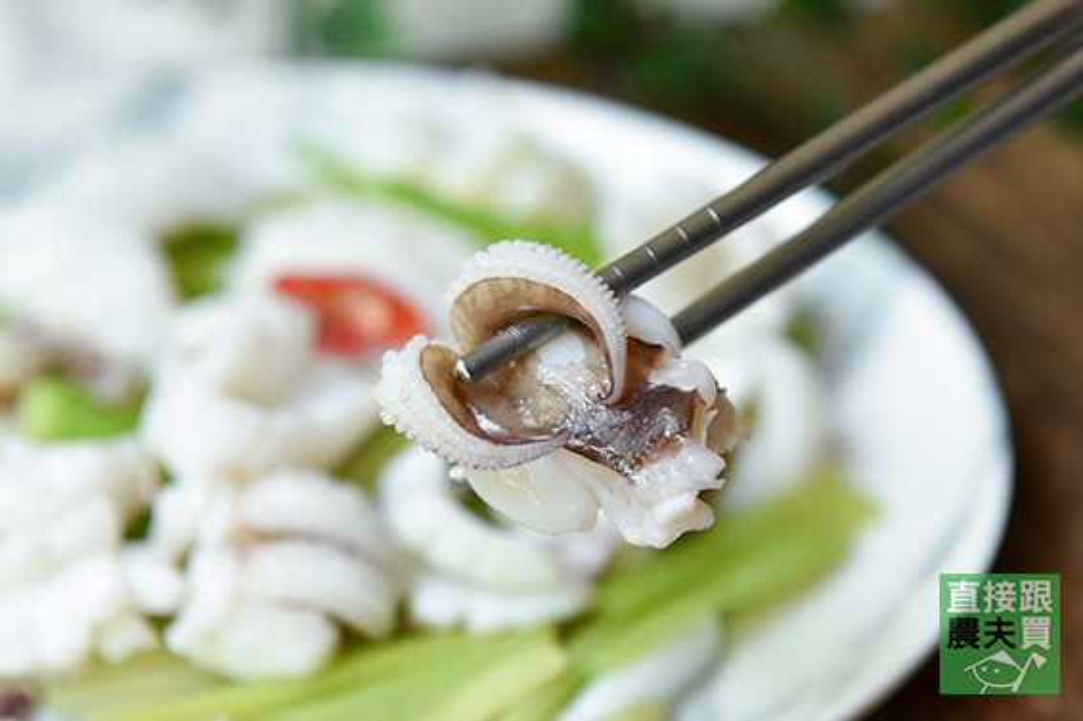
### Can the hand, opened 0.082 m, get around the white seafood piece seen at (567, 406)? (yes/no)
Yes

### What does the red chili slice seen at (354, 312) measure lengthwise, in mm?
About 25 mm, I think.

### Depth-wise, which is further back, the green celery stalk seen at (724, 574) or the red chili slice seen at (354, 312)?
The red chili slice, it's more distant.

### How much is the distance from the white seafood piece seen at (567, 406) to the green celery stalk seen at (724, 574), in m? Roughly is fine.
My estimate is 0.07 m.

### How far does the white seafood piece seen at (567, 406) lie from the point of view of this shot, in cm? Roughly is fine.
Roughly 18 cm from the viewpoint.

